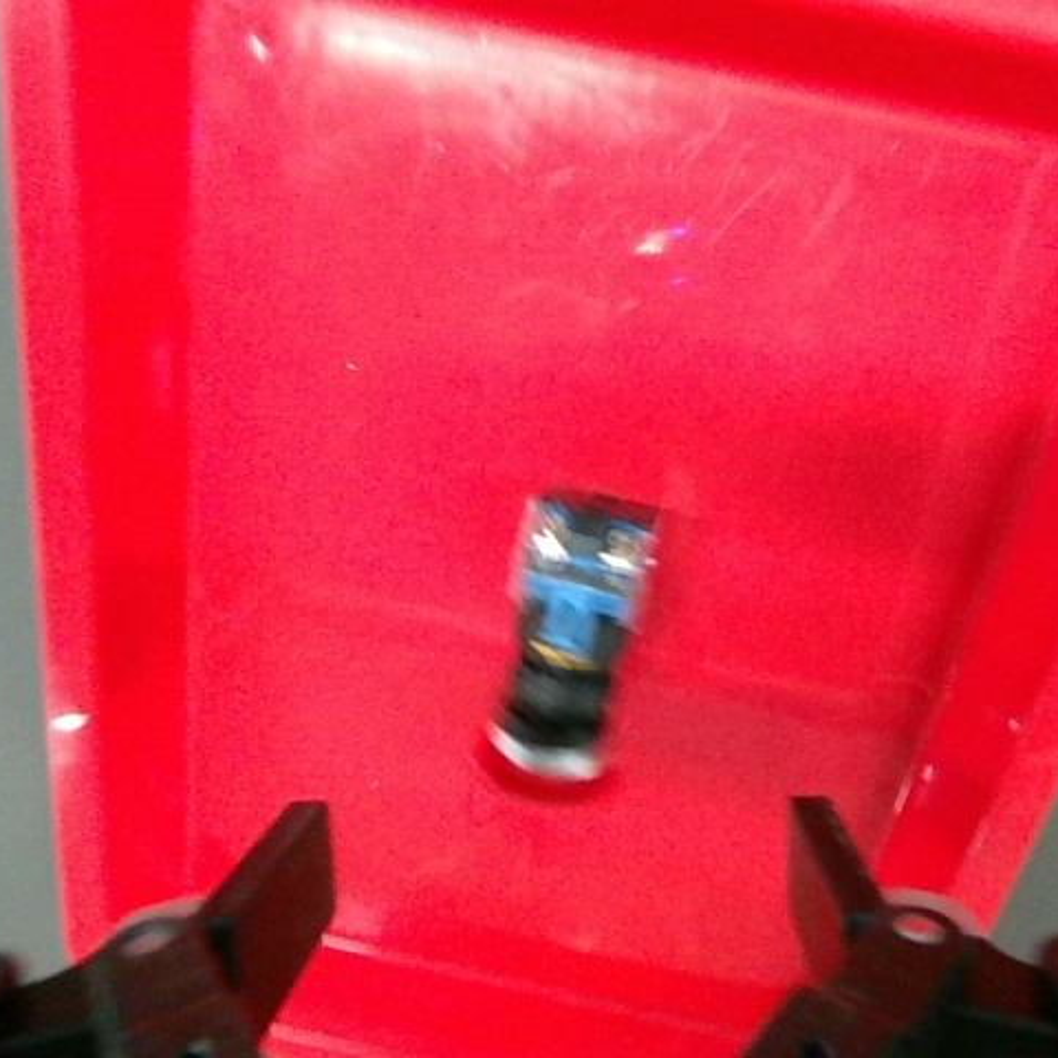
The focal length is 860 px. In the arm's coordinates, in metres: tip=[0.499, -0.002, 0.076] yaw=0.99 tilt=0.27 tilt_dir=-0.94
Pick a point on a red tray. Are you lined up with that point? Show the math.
Red tray: pixel (907, 296)
Going straight down, the gripper lands at: (586, 760)
Offset right in the image ≈ 0.073 m
Offset up in the image ≈ 0.099 m
Image right, in the arm's axes = (cos(yaw), sin(yaw)) = (cos(0.99), sin(0.99)) = (0.549, 0.836)
Image up, in the arm's axes = (-sin(yaw), cos(yaw)) = (-0.836, 0.549)
Move = offset right · image right + offset up · image up = 0.073 · (0.549, 0.836) + 0.099 · (-0.836, 0.549) = (-0.043, 0.115) m
Target = tip + move = (0.499, -0.002) + (-0.043, 0.115) = (0.456, 0.113) m
Distance to move = √((-0.043)² + 0.115²) = 0.123 m
Lined up (within 0.02 m)? 0.123 ≥ 0.02, so no
